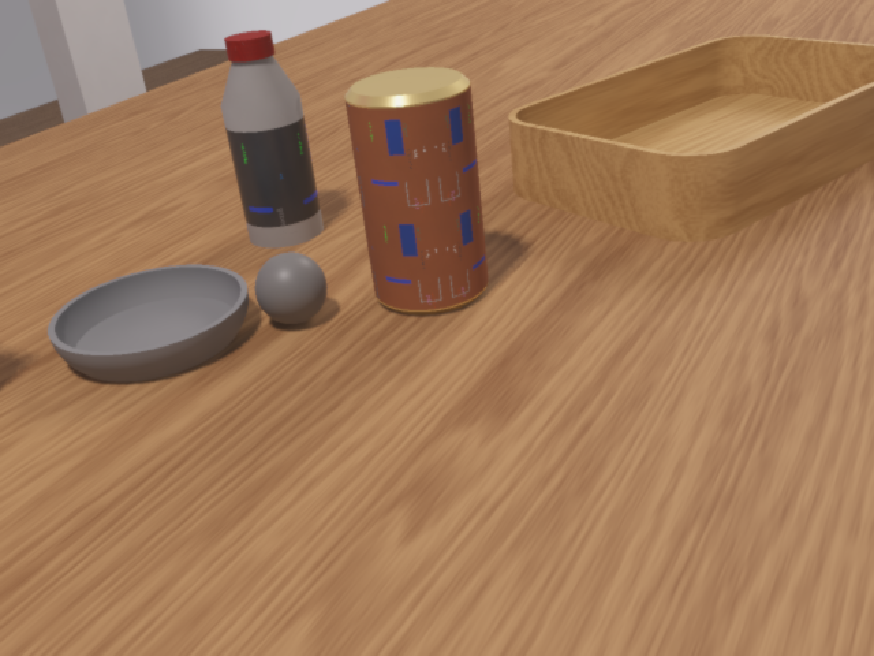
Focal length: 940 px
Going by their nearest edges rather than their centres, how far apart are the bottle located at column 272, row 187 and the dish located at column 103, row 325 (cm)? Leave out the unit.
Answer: 7.3
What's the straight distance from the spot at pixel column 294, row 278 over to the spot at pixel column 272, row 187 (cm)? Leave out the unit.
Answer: 12.8
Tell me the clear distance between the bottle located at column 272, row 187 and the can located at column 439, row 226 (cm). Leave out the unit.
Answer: 9.6
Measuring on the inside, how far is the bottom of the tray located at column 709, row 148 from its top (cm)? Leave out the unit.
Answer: 4.9
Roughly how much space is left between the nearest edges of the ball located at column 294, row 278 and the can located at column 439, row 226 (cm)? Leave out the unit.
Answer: 2.6
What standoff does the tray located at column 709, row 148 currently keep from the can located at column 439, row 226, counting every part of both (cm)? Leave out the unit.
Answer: 10.2
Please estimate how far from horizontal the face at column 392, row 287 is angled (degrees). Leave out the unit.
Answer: 90
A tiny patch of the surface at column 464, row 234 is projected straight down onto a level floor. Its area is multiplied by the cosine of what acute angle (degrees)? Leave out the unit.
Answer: 90
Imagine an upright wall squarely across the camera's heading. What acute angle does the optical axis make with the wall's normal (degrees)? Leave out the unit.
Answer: 28
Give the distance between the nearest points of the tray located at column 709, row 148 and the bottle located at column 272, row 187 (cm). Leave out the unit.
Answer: 13.9
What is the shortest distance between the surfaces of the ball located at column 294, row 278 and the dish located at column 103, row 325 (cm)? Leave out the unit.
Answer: 0.5
